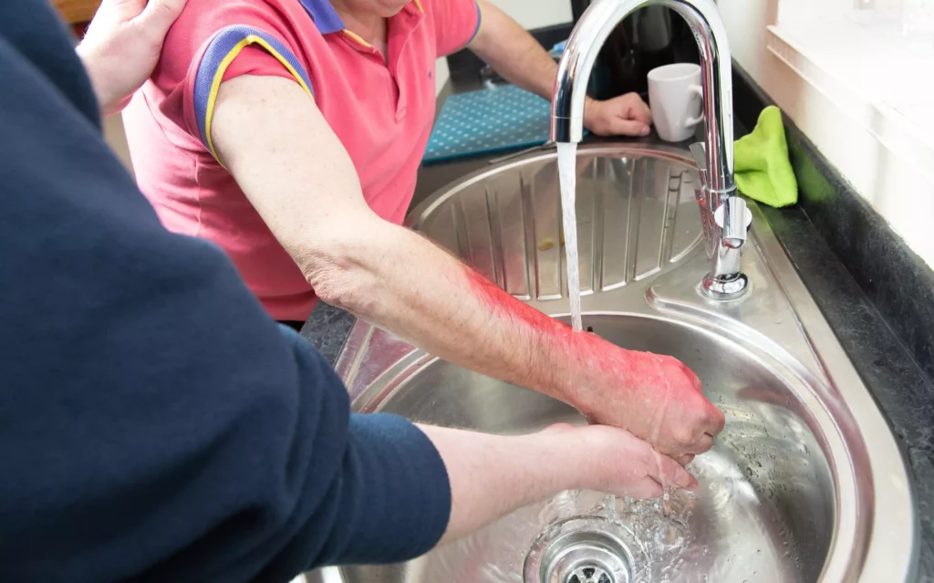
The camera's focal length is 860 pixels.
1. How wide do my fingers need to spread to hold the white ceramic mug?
Looks like 2.9 inches.
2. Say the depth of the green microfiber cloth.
39.5 inches from the camera.
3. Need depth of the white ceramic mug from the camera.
It's 45.8 inches away.
